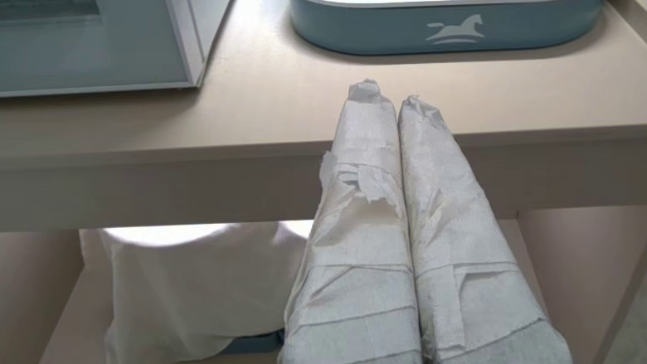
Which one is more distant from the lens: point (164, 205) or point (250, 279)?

point (250, 279)

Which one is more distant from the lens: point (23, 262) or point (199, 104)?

point (23, 262)

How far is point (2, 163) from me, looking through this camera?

approximately 18.3 in

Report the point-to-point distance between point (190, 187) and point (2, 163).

approximately 6.1 in

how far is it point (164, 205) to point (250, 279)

approximately 10.7 in

